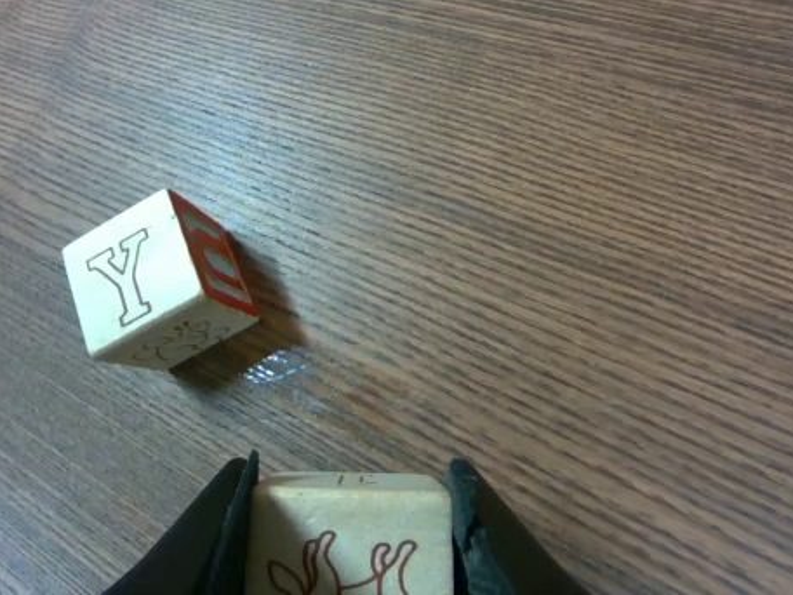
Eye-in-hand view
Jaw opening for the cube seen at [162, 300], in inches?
1.6
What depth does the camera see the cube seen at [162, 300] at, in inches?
4.8
